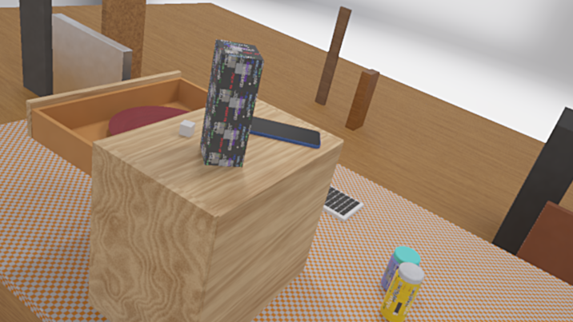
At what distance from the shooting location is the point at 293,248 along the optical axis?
3.425 ft

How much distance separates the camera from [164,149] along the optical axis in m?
0.82

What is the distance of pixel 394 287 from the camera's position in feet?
3.48

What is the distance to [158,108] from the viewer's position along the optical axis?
3.659 feet

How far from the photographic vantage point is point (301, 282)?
45.33 inches

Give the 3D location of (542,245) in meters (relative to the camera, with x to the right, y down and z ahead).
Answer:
(1.214, 0.403, 2.178)

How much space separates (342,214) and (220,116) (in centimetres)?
74.8

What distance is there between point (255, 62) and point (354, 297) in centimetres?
67.2

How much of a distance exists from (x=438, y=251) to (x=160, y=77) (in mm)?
923

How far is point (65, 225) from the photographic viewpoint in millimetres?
1152

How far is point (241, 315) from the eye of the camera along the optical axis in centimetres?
95.0

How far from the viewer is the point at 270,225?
0.87m

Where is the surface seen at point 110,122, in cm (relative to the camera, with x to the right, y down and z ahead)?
(-36.5, -8.0, 100.4)

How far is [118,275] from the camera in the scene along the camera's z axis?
877 mm

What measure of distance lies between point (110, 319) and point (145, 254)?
226 mm

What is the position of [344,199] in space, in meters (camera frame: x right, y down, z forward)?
(0.186, 0.123, 1.498)

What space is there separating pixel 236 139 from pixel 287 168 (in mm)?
117
